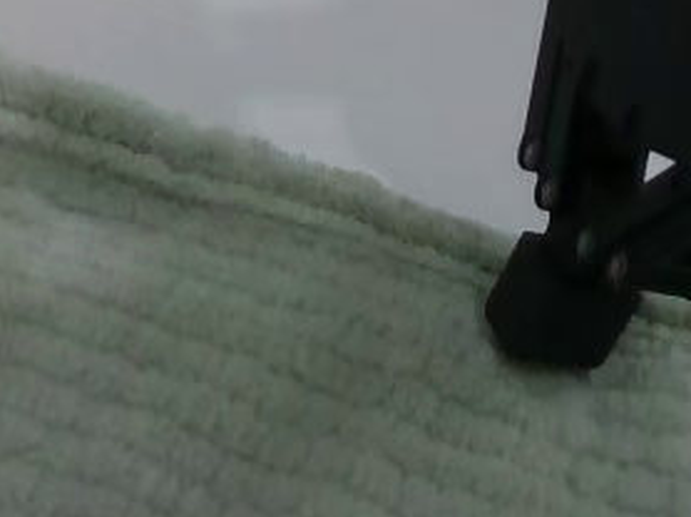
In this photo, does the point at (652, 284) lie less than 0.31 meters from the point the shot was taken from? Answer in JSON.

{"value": true}

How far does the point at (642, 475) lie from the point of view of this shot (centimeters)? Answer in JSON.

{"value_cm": 26}

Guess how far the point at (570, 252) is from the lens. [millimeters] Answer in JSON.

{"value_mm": 246}

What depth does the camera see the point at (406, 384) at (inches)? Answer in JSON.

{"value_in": 10}

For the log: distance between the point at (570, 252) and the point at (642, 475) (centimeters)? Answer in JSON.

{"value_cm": 4}

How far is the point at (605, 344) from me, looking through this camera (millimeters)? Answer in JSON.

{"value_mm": 261}

